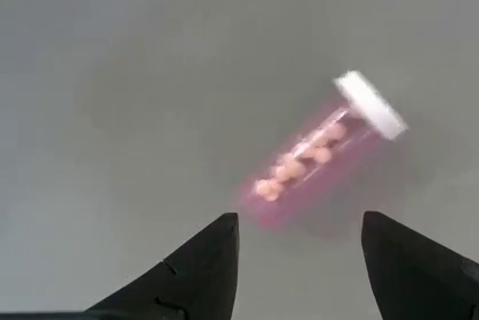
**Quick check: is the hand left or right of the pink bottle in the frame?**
Left

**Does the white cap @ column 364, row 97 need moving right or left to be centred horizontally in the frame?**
Left

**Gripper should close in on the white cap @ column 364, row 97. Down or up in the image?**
Up

